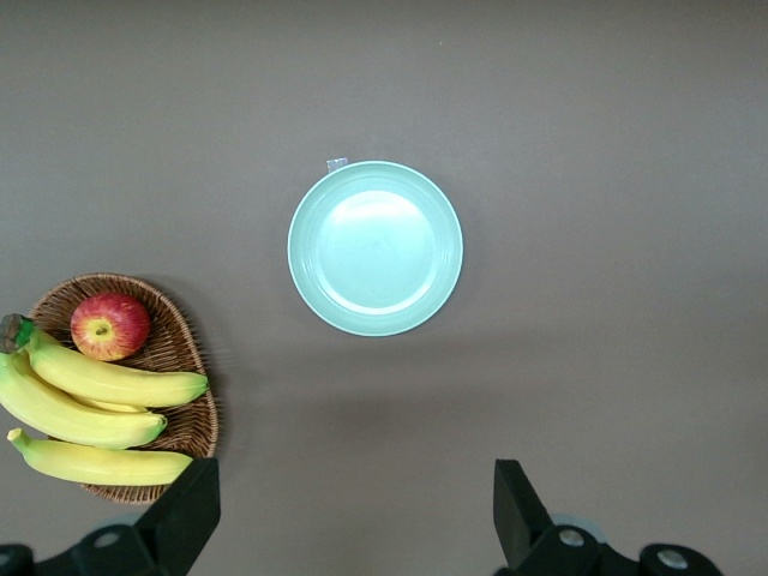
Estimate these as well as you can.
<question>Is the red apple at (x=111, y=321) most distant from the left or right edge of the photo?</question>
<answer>right</answer>
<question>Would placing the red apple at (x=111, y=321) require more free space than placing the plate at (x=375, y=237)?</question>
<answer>no</answer>
